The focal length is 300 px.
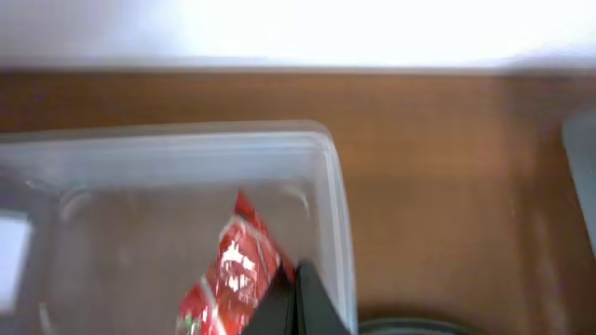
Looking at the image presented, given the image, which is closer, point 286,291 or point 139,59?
point 286,291

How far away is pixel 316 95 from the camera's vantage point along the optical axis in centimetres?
38.9

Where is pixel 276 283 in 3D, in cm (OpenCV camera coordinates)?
(-0.6, 2.9, 7.5)

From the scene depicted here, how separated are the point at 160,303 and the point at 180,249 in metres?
0.056

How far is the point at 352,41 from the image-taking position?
0.361 metres

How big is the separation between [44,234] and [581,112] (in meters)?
0.653

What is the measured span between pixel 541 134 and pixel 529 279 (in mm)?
179

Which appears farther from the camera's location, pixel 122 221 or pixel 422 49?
pixel 422 49

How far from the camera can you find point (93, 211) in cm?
33.8

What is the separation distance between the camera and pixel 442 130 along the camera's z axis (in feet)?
1.225

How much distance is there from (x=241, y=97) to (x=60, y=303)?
29.8cm

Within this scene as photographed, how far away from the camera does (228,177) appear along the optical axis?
341 millimetres

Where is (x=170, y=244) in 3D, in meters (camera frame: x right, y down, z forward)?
(-0.139, 0.083, 0.327)

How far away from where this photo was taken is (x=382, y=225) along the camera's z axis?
0.336m

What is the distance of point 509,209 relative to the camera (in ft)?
1.119

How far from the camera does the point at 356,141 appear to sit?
369 mm

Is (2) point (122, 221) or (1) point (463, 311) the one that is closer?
(1) point (463, 311)

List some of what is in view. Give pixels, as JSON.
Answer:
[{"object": "wrapper", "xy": [237, 270]}]
